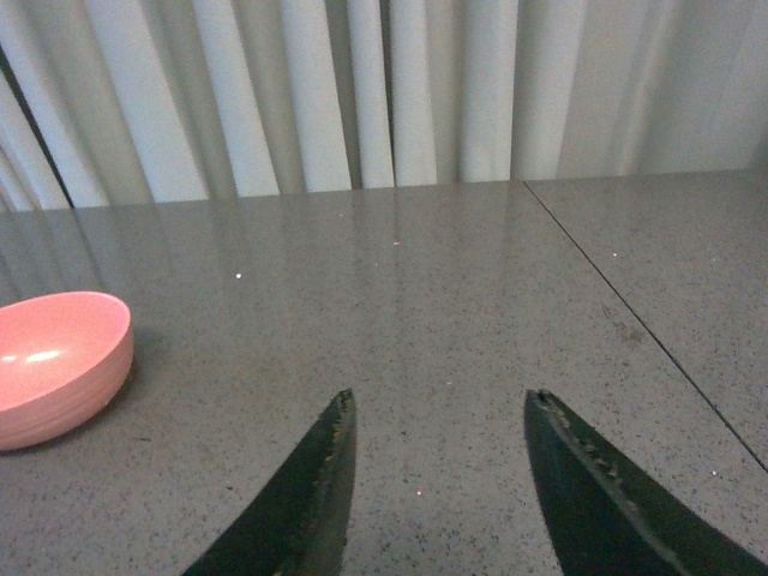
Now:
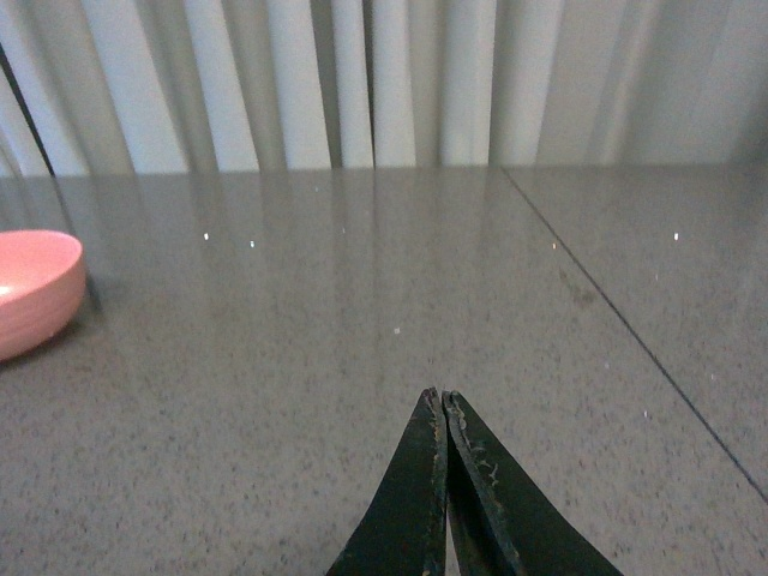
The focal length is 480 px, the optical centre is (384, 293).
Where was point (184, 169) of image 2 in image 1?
[203, 196]
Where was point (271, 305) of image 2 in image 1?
[318, 356]
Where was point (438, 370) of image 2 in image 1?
[498, 428]
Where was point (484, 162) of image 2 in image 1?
[506, 178]
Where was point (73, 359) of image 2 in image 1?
[129, 427]
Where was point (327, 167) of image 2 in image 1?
[347, 188]
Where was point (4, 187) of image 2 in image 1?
[24, 222]
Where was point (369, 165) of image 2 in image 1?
[389, 184]
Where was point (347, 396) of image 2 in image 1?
[412, 463]
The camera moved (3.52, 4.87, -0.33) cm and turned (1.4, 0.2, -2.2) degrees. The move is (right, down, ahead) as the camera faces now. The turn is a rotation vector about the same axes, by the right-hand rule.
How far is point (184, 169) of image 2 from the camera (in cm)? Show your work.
Same point in image 1: (203, 196)
Lens distortion: small
With the camera's turn undone = (203, 196) rotated by (-1.4, -0.2, 2.2) degrees = (206, 201)
Parallax in y = 201 - 169 = 32 px
Pixels from centre = 201 - 293 = -92 px
Depth = (focal length * move down - pixels from centre * move ahead) / parallax = (480 * 4.87 - (-92) * (-0.33)) / 32 = (2337.6 - 30.36) / 32 = 2307.24 / 32 = 72.1 cm
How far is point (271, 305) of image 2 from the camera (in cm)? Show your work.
Same point in image 1: (318, 356)
Lens distortion: small
With the camera's turn undone = (318, 356) rotated by (-1.4, -0.2, 2.2) degrees = (313, 365)
Parallax in y = 365 - 305 = 60 px
Pixels from centre = 365 - 293 = 72 px
Depth = (focal length * move down - pixels from centre * move ahead) / parallax = (480 * 4.87 - 72 * (-0.33)) / 60 = (2337.6 - (-23.76)) / 60 = 2361.36 / 60 = 39.4 cm
